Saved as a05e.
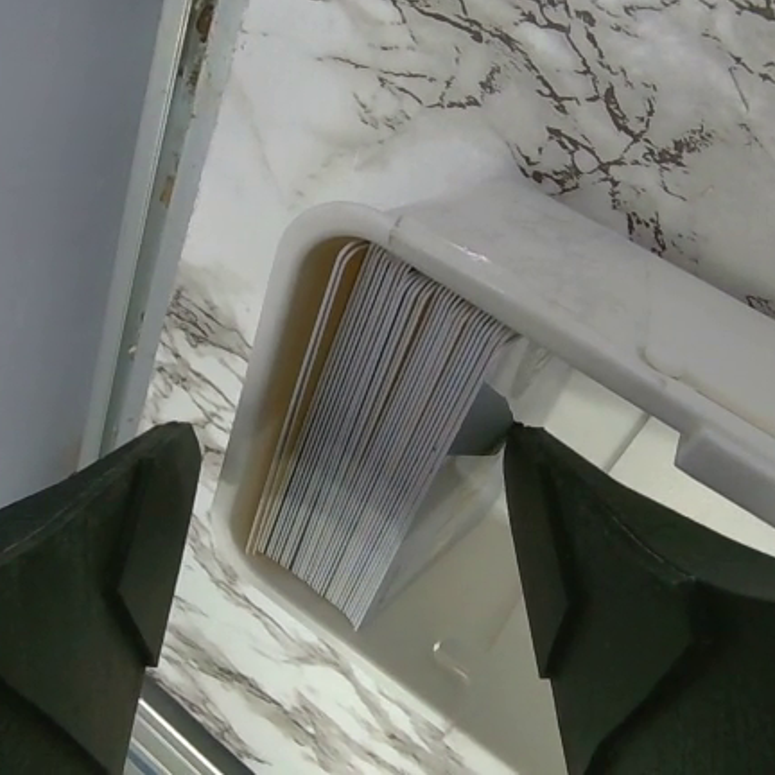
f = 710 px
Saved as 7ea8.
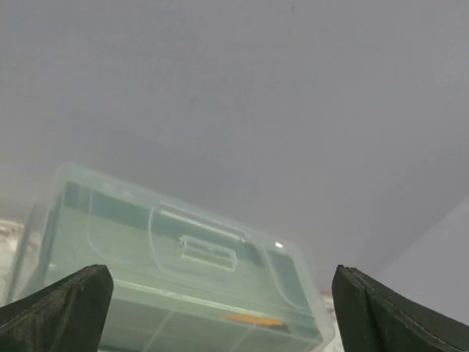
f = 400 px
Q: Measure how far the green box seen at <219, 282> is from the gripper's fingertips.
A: Approximately 35.8 centimeters
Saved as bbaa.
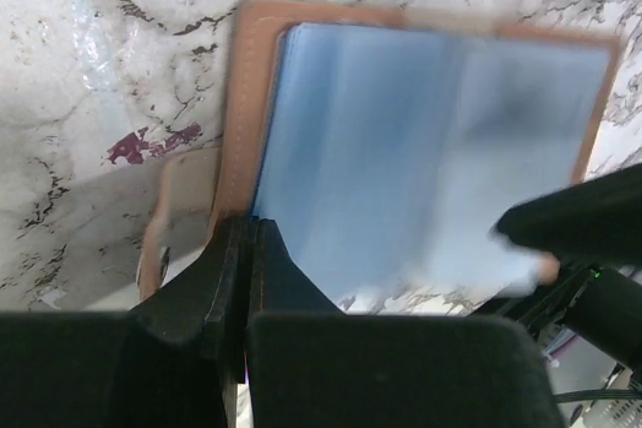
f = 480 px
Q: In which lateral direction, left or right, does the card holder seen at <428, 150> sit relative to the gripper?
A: Right
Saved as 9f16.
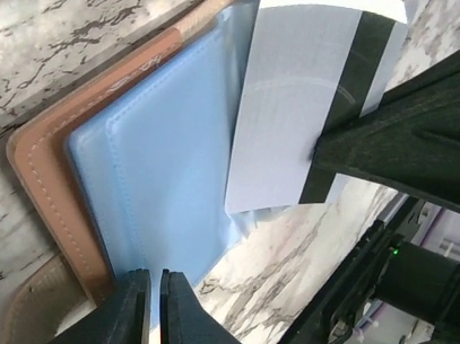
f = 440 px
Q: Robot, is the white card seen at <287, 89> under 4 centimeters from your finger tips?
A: Nope
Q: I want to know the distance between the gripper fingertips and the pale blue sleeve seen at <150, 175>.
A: Approximately 3.8 centimeters
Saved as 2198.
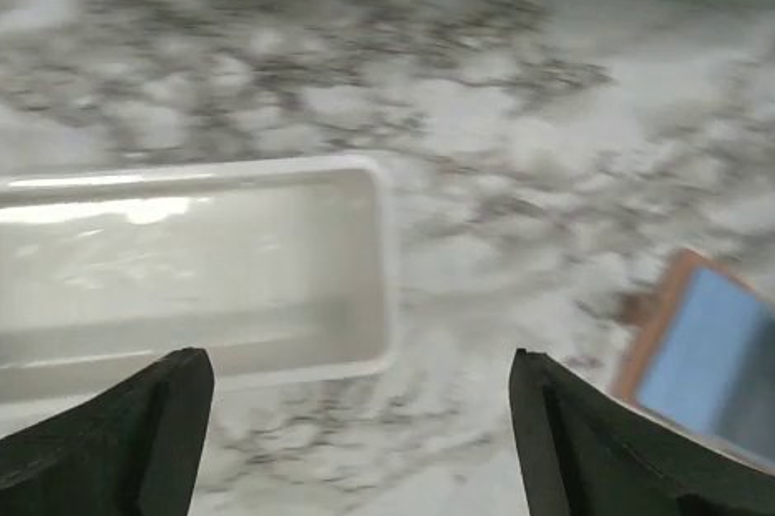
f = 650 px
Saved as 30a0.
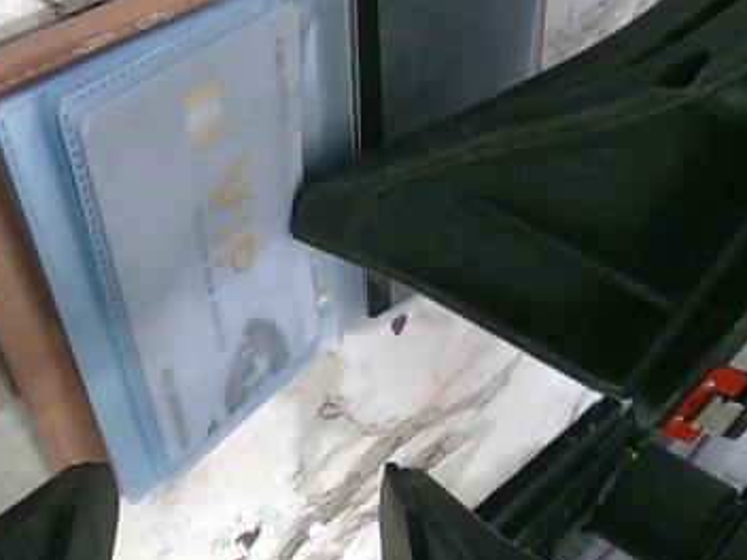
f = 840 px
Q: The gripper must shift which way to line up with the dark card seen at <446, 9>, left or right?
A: Right
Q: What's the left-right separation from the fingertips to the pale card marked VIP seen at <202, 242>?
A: 0.9 centimeters left
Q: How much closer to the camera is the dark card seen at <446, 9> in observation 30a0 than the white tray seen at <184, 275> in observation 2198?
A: 14.6 centimeters
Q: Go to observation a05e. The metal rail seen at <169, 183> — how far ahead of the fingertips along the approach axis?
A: Approximately 11.2 centimeters
